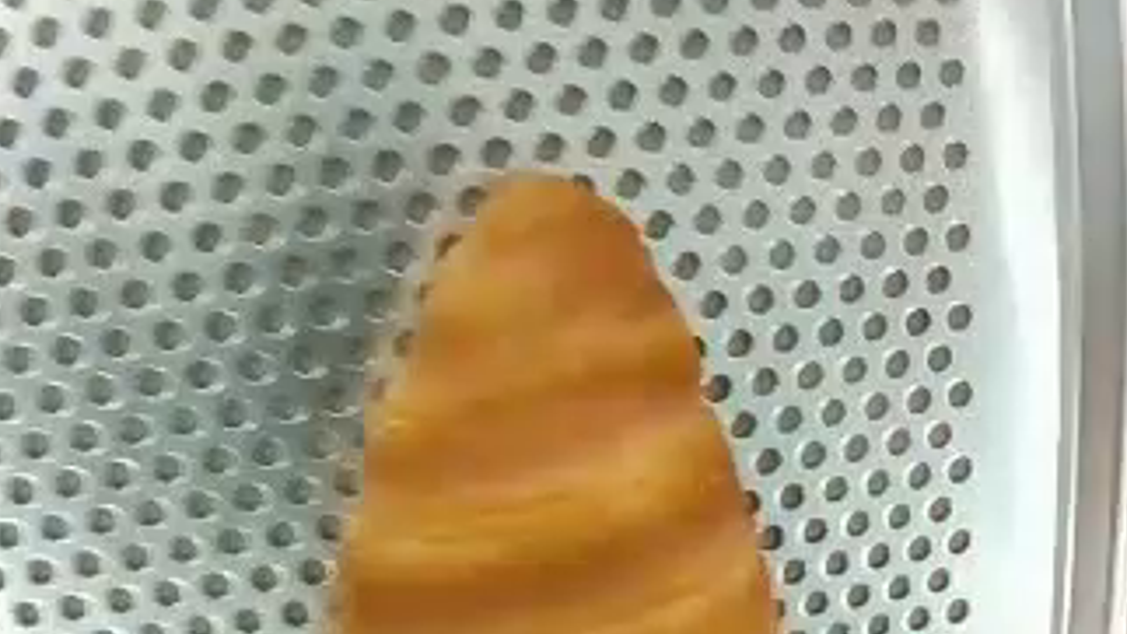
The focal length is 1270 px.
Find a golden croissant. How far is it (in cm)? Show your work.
Location: (561, 621)
Edge pixels: (334, 604), (778, 604)
Size in the image = 778 − 334 = 444 px
True size ≈ 6.4 cm
Distance = focal length × true size / size in the image = 1270 × 6.4 / 444 = 18.3 cm
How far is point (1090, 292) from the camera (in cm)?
20.9
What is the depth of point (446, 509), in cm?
17.2
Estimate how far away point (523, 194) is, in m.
0.174
